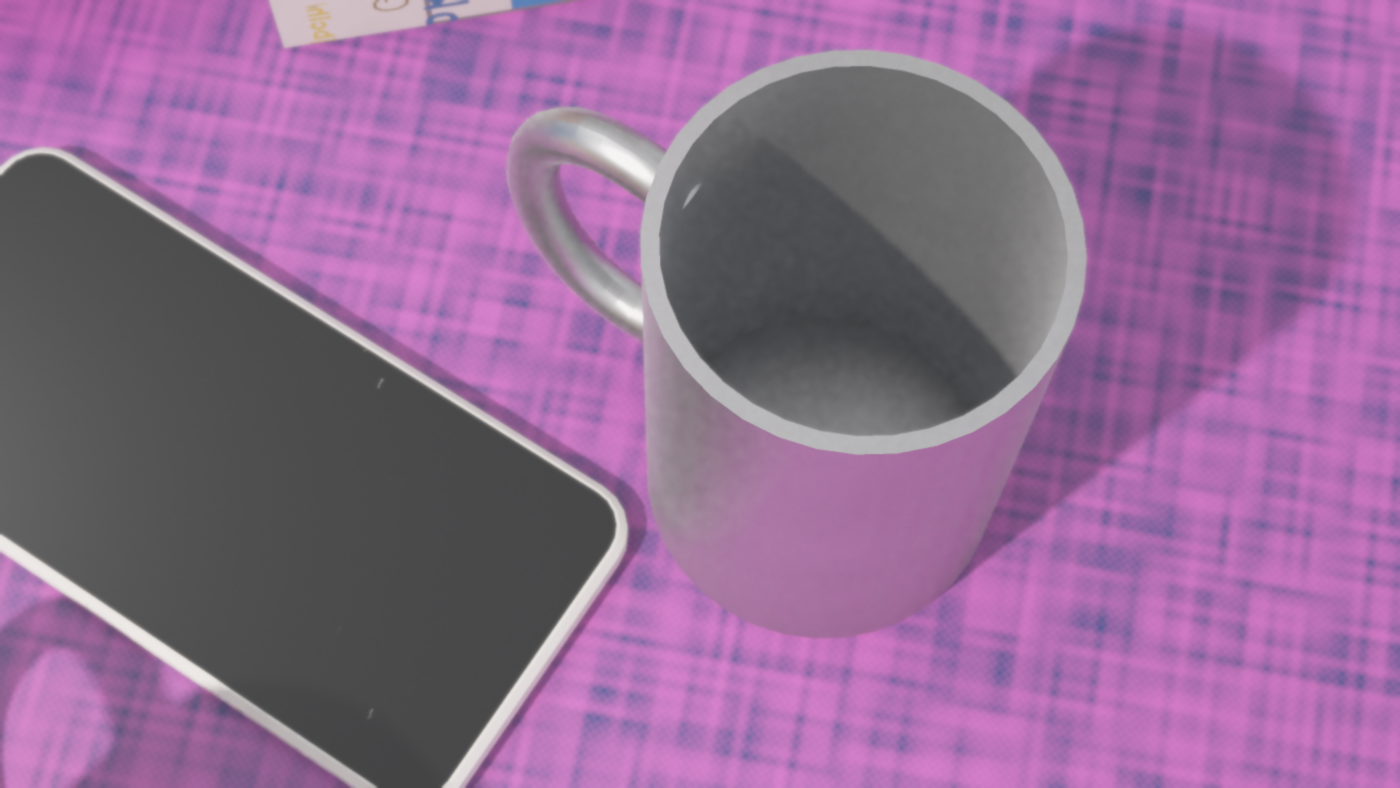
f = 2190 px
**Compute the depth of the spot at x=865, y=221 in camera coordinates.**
About 41.4 cm from the camera.

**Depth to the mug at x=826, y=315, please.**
45.7 cm.

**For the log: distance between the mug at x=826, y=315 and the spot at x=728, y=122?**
They're about 10.1 cm apart.

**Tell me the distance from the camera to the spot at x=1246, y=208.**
Depth: 47.3 cm.

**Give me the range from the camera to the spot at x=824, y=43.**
That's 48.7 cm.

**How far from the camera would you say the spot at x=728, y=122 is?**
Roughly 36.3 cm.

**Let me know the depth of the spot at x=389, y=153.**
It's about 47.5 cm away.

